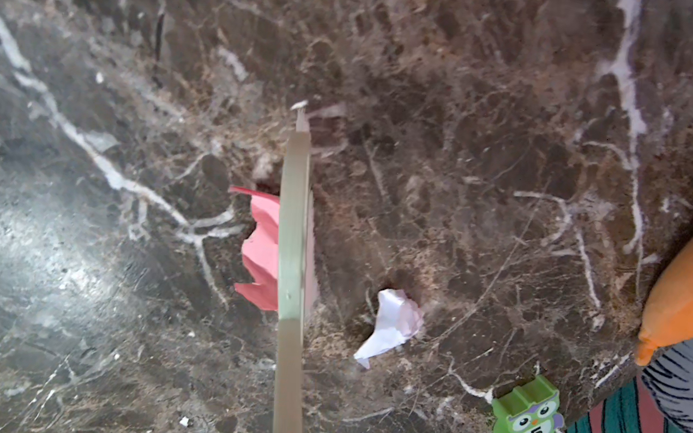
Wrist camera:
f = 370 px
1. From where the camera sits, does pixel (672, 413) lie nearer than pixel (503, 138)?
nope
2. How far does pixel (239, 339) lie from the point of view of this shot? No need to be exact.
~8 in
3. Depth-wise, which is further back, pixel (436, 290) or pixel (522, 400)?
pixel (522, 400)
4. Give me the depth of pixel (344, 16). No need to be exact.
~7 in
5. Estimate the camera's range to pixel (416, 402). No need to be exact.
~12 in
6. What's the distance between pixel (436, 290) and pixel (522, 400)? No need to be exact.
~6 in
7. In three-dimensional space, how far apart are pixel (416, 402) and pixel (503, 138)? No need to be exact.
~7 in
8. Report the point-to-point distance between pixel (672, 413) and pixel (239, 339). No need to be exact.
~18 in
